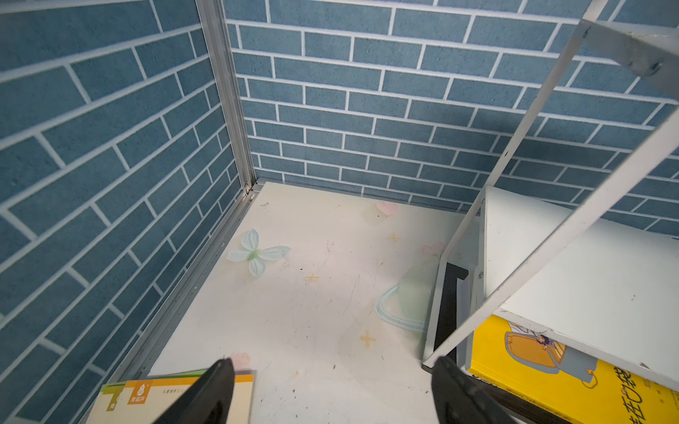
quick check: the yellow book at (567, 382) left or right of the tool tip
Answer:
Right.
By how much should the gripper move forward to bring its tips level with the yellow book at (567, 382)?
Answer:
9.4 cm.
